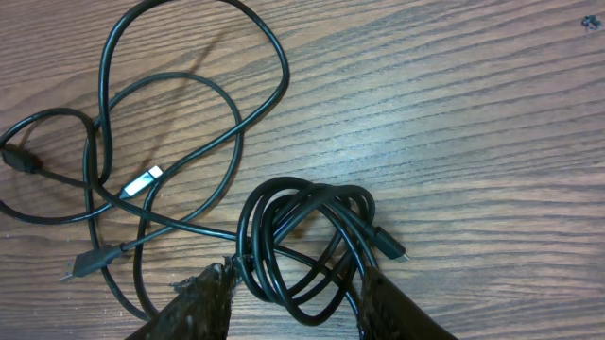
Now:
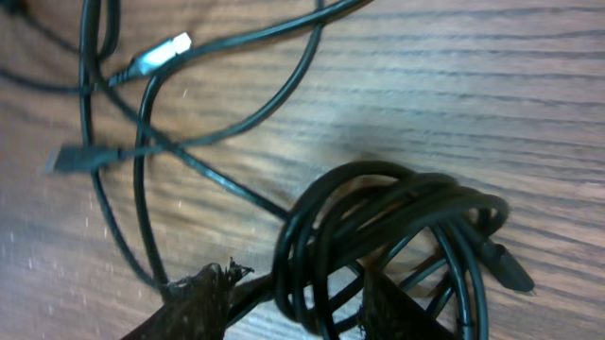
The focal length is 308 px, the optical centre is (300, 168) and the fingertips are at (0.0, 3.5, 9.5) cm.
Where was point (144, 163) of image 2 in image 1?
[142, 250]
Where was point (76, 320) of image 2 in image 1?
out of view
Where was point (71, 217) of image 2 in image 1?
[92, 311]
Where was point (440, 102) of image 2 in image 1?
[325, 158]
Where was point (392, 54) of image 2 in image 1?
[288, 136]
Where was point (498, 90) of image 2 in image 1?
[355, 142]
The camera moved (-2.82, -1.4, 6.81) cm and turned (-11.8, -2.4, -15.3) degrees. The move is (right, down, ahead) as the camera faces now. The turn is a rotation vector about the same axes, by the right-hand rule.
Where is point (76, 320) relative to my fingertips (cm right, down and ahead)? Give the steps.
Match in image 1: out of view, so can't triangulate
Estimated depth ~ 17.2 cm
Right of the camera ~ -12.7 cm
Down from the camera ~ 8.6 cm
Offset = (right, down, depth) - fingertips = (-12.7, 8.6, 17.2) - (0.0, 3.5, 9.5) = (-12.7, 5.1, 7.7) cm
Between the fingers? no
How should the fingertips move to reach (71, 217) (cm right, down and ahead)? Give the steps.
Match in image 1: (92, 311)
Lens distortion: small
Without the rotation = (92, 311) rotated by (11.8, 2.4, 15.3) degrees = (100, 186)
Disparity in y = 186 - 217 = -31 px
Pixels from centre = 186 - 168 = 18 px
Depth = (focal length * move down - pixels from centre * move ahead) / disparity = (308 * (-1.4) - 18 * 6.81) / (-31) = (-431.2 - 122.58) / (-31) = -553.78 / (-31) = 17.9 cm
Right of the camera ~ -13.5 cm
Down from the camera ~ 2.9 cm
Offset = (right, down, depth) - fingertips = (-13.5, 2.9, 17.9) - (0.0, 3.5, 9.5) = (-13.5, -0.6, 8.4) cm
Between the fingers? no
